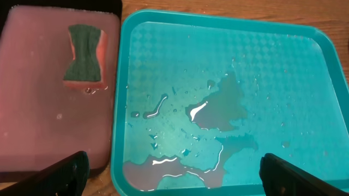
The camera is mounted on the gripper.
Determine whether the small pinkish tray @ column 44, row 125 is positioned to the right of the gripper in the frame.
=> nope
My fingers need to get to the sponge @ column 82, row 53. Left or right, up or down, forward or back, by how much each? No need to be exact. Spell it out.
=> left by one hundred thirty millimetres / up by twenty millimetres / forward by one hundred eighty millimetres
How far ahead, along the approach direction, is the small pinkish tray @ column 44, row 125 from the gripper fingers? No need to be exact. Spell it out.
=> one hundred twenty-five millimetres
